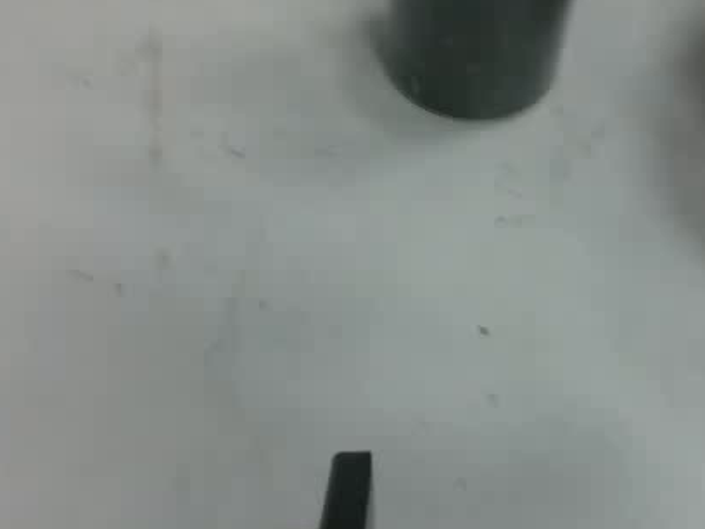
Input: Would you say the spot at (x=583, y=516) or the spot at (x=496, y=256) is farther from the camera?
Output: spot at (x=496, y=256)
Input: In this picture, how far from the camera is the spot at (x=501, y=89), in cm? Leave out the unit.
Output: 35.4
Input: How far away does the spot at (x=465, y=306) sit from the point where this was shot, in cm? Leave out the unit.
Output: 32.6
Input: Estimate the camera's range to the spot at (x=453, y=54). Measure in cm. Leave out the unit.
Output: 34.3
Input: Can you tell how far the spot at (x=190, y=355) is from the camera, in cm? Leave out the unit.
Output: 31.5
Input: Judge whether the spot at (x=92, y=144) lies more than 80 centimeters away from the camera. Return a boolean.
Output: false
